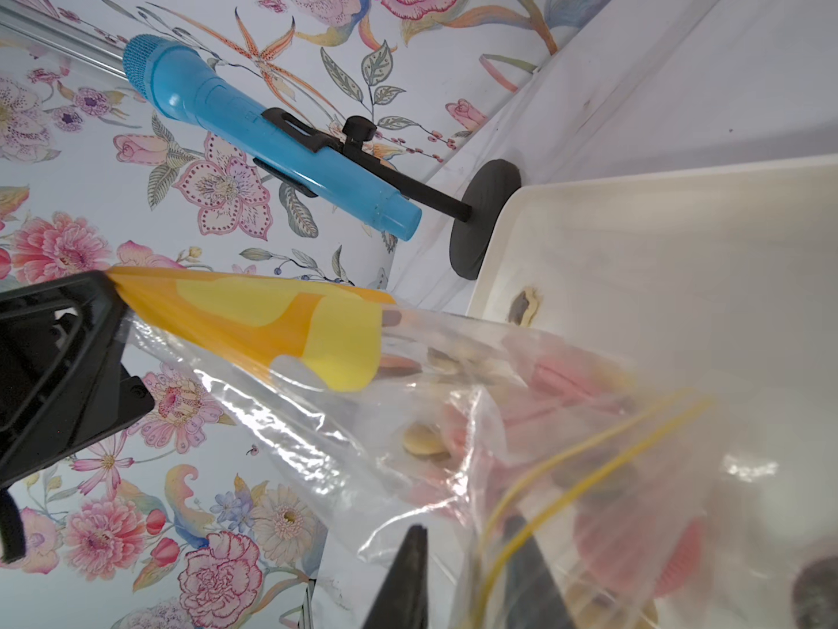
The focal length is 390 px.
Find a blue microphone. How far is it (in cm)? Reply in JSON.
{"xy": [170, 75], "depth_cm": 26.9}
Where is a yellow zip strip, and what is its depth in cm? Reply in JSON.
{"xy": [524, 536], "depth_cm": 8.7}
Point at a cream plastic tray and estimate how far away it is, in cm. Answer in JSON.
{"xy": [815, 289], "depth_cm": 12.2}
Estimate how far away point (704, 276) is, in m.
0.16
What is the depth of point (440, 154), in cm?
62.0
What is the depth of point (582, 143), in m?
0.27
